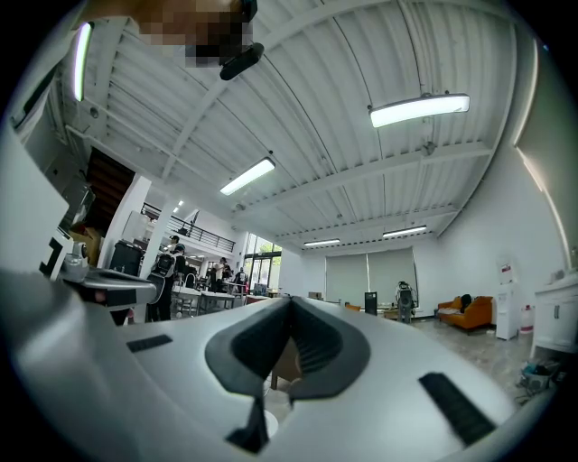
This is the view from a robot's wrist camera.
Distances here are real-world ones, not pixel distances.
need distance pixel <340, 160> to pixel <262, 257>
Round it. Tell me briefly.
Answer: Going straight from pixel <340, 160> to pixel <262, 257> covers 493 cm.
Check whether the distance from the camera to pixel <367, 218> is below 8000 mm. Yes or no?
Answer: yes
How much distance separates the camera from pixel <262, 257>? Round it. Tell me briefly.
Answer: Looking through the camera, pixel <262, 257> is about 578 cm away.
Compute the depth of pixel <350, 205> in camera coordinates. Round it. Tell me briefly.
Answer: The camera is separated from pixel <350, 205> by 295 cm.
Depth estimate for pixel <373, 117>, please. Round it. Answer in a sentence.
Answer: The estimated depth of pixel <373, 117> from the camera is 98 cm.
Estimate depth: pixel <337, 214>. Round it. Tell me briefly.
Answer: Pixel <337, 214> lies at roughly 336 cm from the camera.
